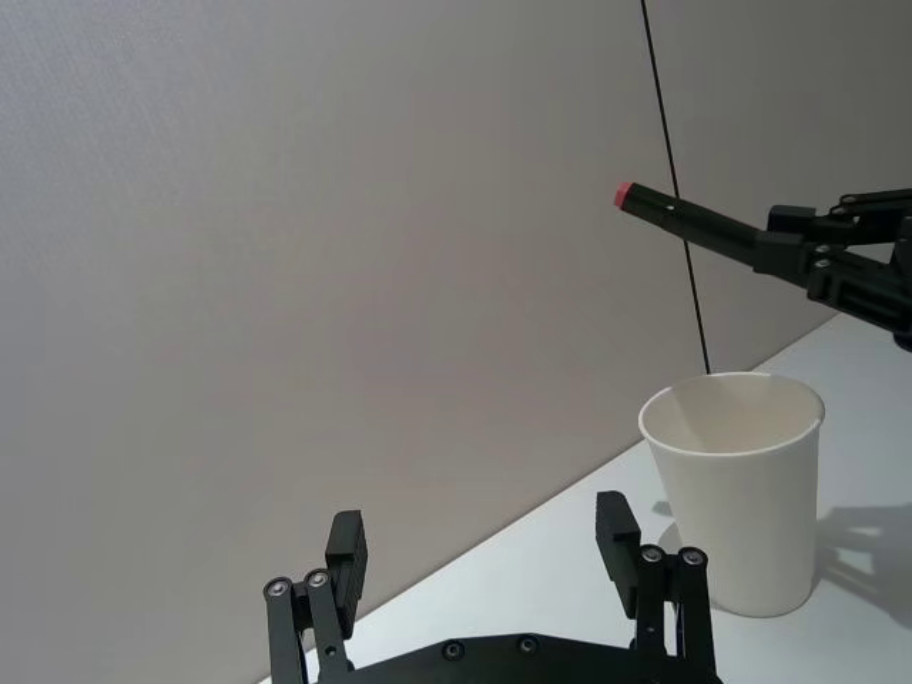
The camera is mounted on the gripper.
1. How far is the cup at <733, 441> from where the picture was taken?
about 33.7cm
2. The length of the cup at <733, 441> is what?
about 13.2cm
